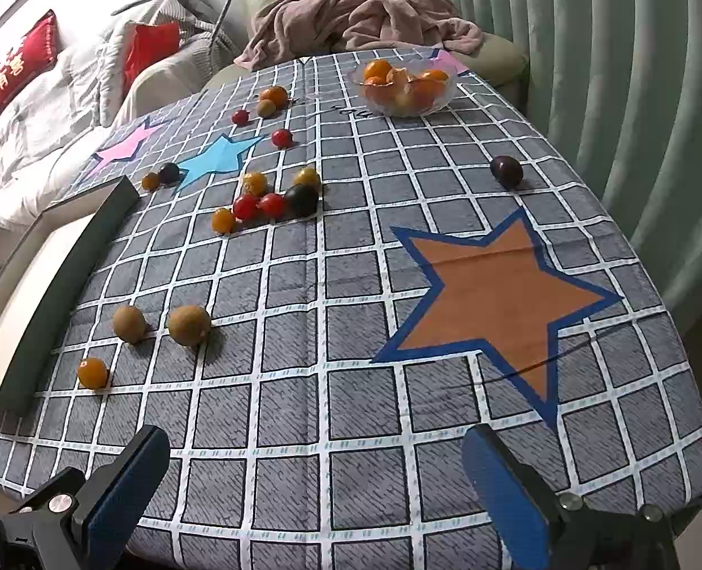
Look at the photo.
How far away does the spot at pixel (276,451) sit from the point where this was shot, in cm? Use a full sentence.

The distance between the lens and the spot at pixel (276,451) is 15.3 centimetres.

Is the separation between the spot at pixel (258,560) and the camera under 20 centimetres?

Yes.

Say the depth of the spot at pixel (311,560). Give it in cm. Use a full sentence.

The spot at pixel (311,560) is at a depth of 11.5 centimetres.

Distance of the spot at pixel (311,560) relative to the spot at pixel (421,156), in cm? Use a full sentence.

The 3D distance between the spot at pixel (421,156) and the spot at pixel (311,560) comes to 31.3 centimetres.

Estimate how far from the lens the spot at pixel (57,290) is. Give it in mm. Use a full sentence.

The z-distance from the camera to the spot at pixel (57,290) is 235 millimetres.

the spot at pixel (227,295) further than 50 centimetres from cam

No.

